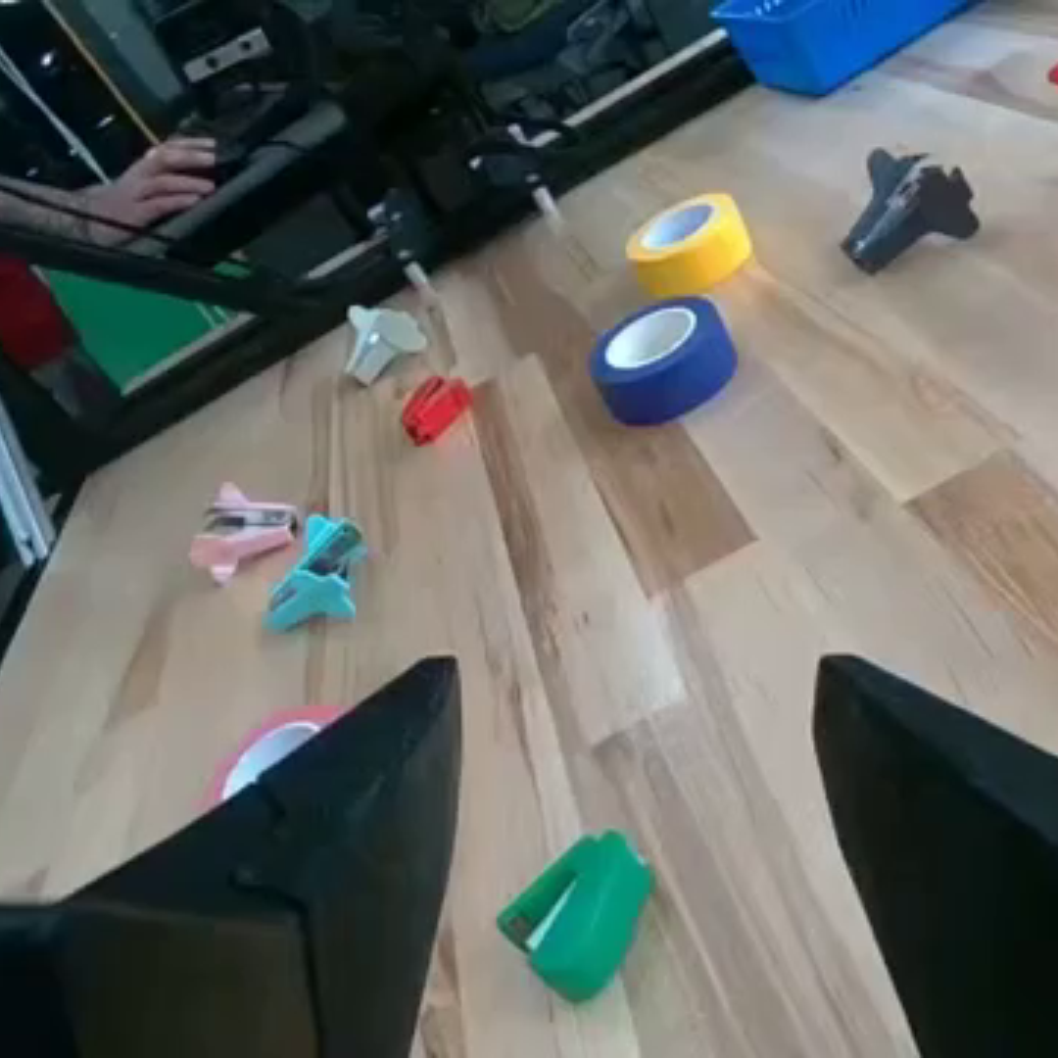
is the yellow roll at x=692, y=248 thinner than 4 centimeters across
(yes/no)
no
depth from camera for the blue tape roll at x=665, y=362
Tell me briefly.
Approximately 39.5 centimeters.
Tell me if the blue tape roll at x=665, y=362 would slide into a 2 centimeters opening without touching the sides. (yes/no)
no
How far is the blue tape roll at x=665, y=362 away from the yellow roll at x=692, y=248? Tell me briefly.
Straight line: 10.6 centimeters.
